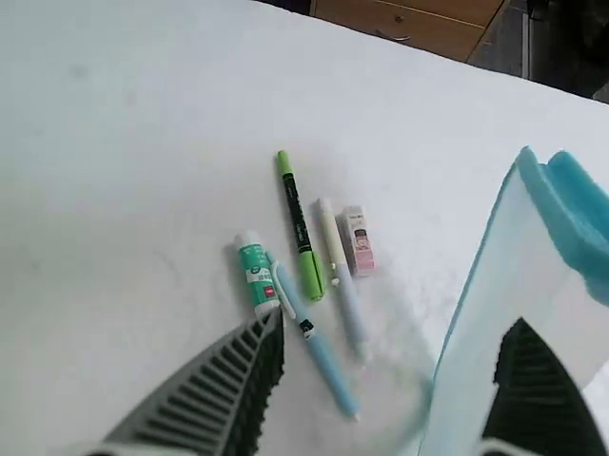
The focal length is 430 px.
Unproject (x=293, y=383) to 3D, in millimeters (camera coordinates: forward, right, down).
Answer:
(303, -2, 112)

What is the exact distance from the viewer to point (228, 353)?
10.5 cm

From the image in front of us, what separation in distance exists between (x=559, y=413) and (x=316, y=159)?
0.931 ft

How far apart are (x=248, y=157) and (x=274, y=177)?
0.026 meters

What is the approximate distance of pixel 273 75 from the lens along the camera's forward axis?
1.206ft

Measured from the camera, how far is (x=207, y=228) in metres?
0.325

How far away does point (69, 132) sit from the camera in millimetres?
329

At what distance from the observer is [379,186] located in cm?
35.5

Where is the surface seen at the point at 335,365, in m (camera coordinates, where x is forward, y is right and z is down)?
(0.306, 0.027, 0.100)

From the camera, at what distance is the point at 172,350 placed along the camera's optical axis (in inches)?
11.73

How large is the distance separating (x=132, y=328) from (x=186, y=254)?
0.203ft

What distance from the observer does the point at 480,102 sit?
391mm

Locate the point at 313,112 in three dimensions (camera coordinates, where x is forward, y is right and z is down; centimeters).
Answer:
(36.4, 1.4, -9.3)

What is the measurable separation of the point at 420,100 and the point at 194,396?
350mm

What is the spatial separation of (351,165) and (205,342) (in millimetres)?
178

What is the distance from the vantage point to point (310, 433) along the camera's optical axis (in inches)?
11.69

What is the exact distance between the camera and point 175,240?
31.9cm

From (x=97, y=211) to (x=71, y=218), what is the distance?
1.8 cm
